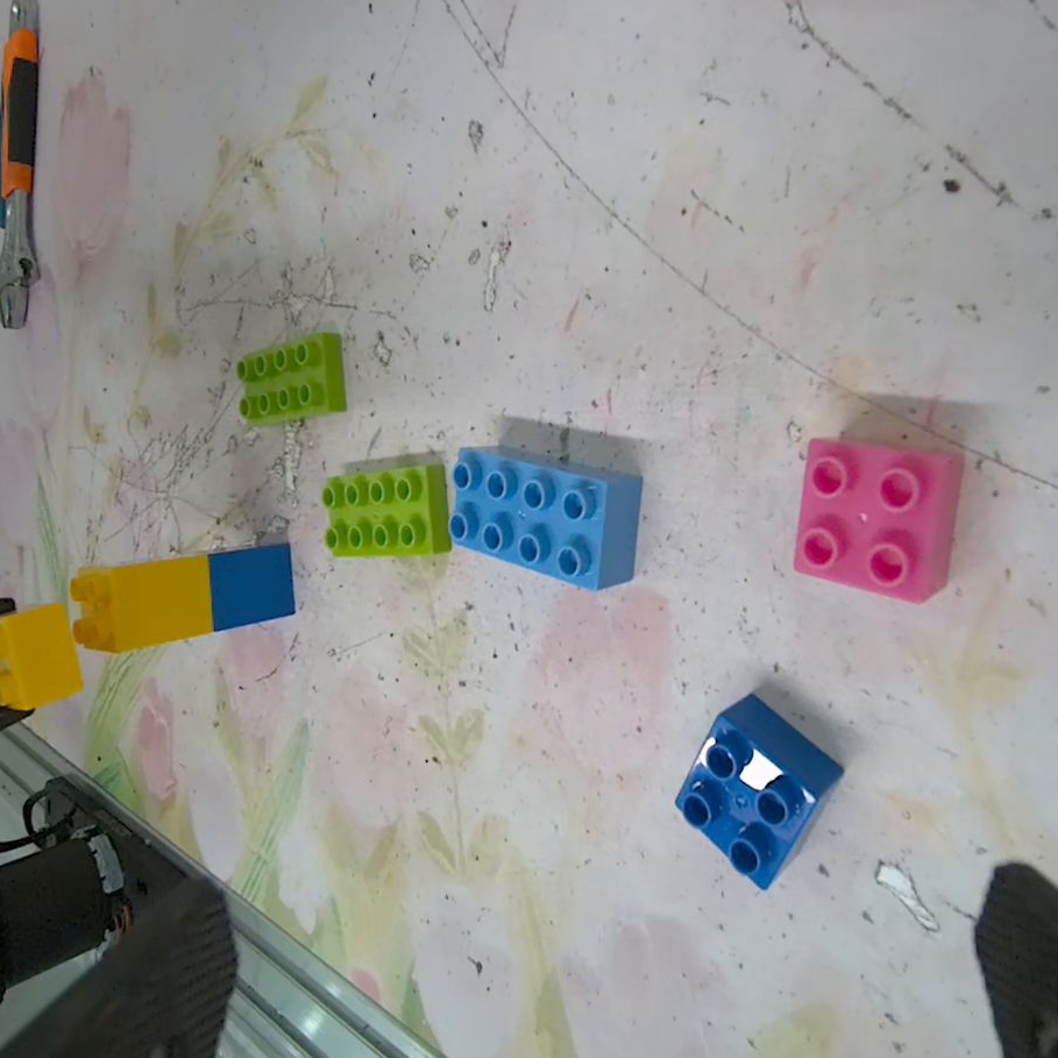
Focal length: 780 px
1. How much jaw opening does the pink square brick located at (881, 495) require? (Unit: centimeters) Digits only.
3
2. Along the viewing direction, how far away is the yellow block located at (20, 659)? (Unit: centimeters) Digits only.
27
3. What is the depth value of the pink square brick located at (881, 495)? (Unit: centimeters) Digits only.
18
